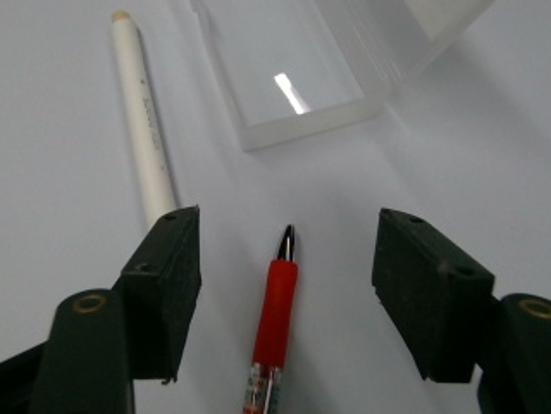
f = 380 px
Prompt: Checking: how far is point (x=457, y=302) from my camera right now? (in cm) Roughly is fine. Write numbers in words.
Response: seven centimetres

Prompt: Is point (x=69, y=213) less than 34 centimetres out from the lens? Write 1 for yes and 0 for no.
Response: 1

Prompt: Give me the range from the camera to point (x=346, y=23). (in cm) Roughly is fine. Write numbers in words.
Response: twenty-one centimetres

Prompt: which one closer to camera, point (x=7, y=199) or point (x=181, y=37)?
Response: point (x=7, y=199)

